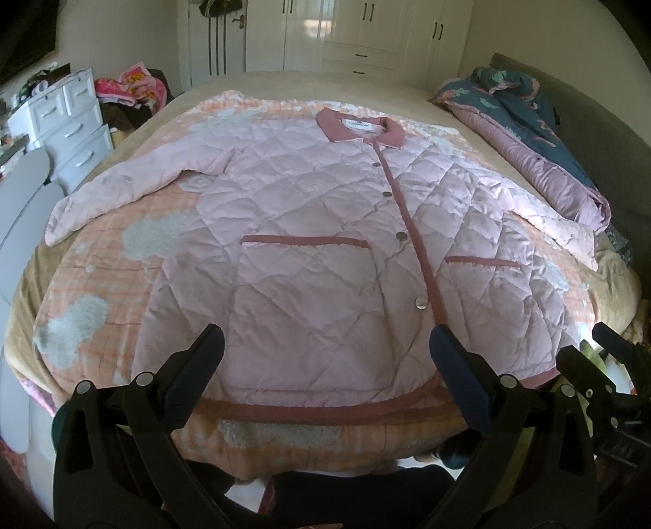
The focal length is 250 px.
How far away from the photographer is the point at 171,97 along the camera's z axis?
1640 mm

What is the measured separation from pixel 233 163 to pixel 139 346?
1.093 ft

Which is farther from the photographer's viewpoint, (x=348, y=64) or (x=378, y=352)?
(x=348, y=64)

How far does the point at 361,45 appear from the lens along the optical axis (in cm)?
188.6

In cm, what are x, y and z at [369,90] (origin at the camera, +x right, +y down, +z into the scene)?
(23.0, -89.2, 109.3)

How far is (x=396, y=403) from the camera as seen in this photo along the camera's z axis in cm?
19.2

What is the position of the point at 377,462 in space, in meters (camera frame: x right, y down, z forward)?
(0.056, 0.218, 0.199)

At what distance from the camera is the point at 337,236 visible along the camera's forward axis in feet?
0.979

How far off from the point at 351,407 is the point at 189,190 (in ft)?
1.320

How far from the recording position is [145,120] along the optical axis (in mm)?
1178

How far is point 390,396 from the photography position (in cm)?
19.4

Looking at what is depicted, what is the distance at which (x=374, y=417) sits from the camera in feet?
0.616

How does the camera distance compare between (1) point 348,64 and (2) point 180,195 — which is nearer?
(2) point 180,195

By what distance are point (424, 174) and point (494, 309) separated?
1.017 feet

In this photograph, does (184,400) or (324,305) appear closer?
(184,400)

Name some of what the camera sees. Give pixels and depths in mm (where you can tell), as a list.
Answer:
- peach checked blanket (106, 252)
- bed (411, 87)
- pink quilted jacket (309, 227): 302 mm

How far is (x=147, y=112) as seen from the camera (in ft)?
3.943

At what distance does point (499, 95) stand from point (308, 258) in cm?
152.8
